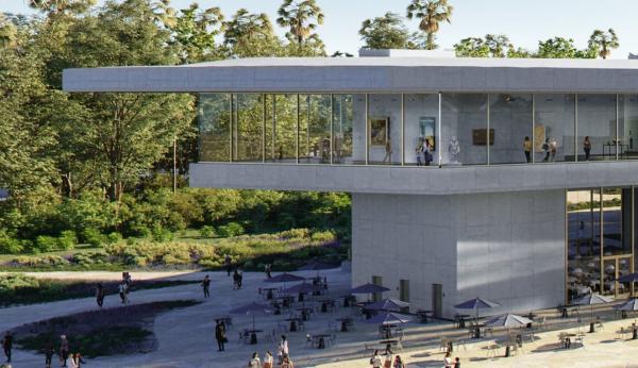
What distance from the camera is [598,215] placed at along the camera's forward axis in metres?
58.3

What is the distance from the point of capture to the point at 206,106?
2168 inches

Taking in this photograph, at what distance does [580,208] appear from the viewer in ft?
189

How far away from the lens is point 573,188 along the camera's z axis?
2226 inches

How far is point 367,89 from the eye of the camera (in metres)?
49.4

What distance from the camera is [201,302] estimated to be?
199 ft

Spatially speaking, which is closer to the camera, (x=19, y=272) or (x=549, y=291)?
(x=549, y=291)

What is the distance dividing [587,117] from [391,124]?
9.68 meters

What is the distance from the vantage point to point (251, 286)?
65.6m

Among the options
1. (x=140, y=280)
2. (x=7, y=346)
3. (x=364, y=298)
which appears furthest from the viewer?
(x=140, y=280)

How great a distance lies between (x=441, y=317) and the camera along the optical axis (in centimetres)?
5344

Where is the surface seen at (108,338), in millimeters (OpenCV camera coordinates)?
(-8639, 6364, 51969)

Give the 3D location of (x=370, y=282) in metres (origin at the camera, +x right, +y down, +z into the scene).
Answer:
(2.29, 4.37, 56.19)

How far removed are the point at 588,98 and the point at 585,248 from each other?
7.04m

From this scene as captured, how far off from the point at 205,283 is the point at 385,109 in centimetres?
1508

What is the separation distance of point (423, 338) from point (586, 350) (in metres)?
6.38

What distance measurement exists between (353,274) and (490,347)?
11.3 m

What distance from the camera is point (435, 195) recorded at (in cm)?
5291

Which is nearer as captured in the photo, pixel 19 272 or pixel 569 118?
pixel 569 118

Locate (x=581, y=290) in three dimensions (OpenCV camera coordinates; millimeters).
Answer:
(11891, 4848, 57312)

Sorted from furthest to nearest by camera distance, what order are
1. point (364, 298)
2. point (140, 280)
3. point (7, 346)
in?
point (140, 280)
point (364, 298)
point (7, 346)

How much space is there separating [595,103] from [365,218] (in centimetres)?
1145
